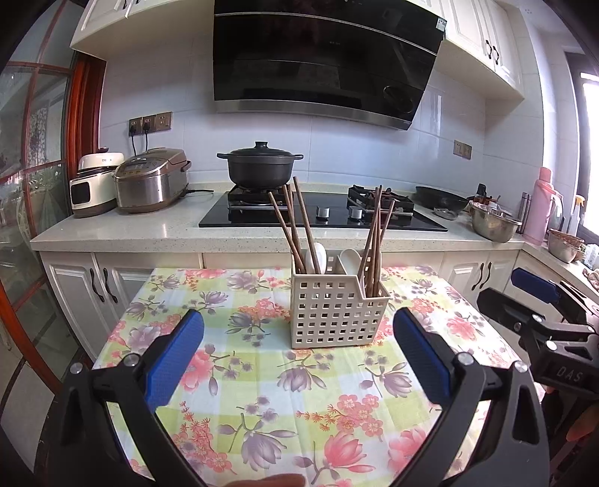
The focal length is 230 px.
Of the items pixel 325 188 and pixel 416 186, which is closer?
pixel 325 188

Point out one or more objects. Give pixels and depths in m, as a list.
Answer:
- counter (130, 232): 0.528 m
- black pot (260, 167): 0.685 m
- floral tablecloth (261, 374): 0.304 m
- white perforated utensil caddy (337, 314): 0.329 m
- rice cooker (149, 185): 0.648 m

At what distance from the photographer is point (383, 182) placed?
1144mm

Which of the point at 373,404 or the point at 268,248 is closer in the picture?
the point at 373,404

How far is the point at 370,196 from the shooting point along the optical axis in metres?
0.787

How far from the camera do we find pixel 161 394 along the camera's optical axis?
65mm

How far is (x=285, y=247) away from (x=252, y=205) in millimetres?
251

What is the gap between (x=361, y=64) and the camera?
0.692 m

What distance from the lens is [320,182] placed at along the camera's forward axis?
1106mm

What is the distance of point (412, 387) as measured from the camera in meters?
0.277

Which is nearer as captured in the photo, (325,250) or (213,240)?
(325,250)

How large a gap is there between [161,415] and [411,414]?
34.5 cm

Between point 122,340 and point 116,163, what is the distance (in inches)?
30.24

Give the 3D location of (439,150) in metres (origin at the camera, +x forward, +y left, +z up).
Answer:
(1.092, -0.828, 0.567)

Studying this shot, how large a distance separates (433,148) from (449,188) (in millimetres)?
289

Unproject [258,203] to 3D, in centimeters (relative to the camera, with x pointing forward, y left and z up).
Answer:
(74.5, 13.0, 14.2)

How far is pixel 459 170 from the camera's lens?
115.6 cm

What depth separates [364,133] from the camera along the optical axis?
1023 mm
